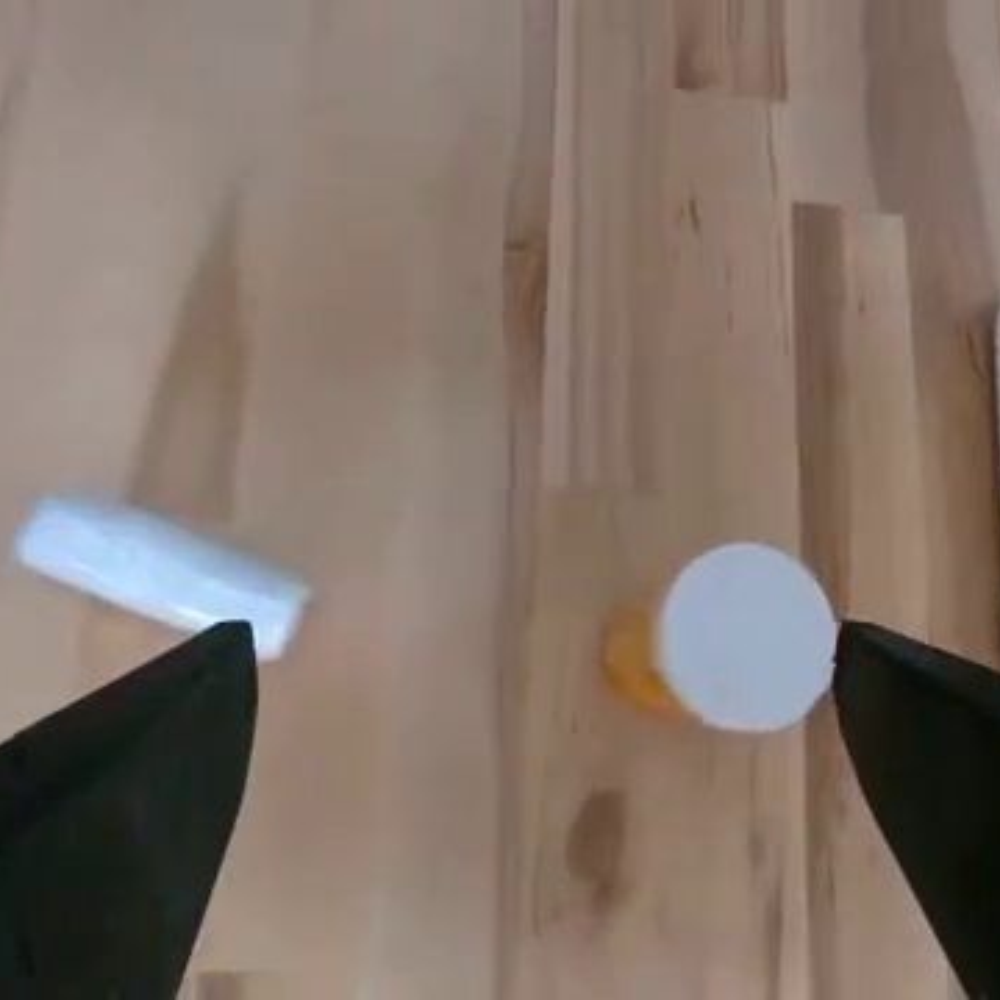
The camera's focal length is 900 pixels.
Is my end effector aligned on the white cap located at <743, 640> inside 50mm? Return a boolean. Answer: false
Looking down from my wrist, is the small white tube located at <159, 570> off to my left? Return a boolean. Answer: true
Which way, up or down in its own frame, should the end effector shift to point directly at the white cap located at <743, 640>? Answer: down
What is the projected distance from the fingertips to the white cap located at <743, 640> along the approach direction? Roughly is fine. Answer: about 95mm
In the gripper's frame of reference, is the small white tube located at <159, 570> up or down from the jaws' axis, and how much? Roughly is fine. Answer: down: 49mm
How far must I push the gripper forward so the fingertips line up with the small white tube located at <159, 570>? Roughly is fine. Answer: about 127mm
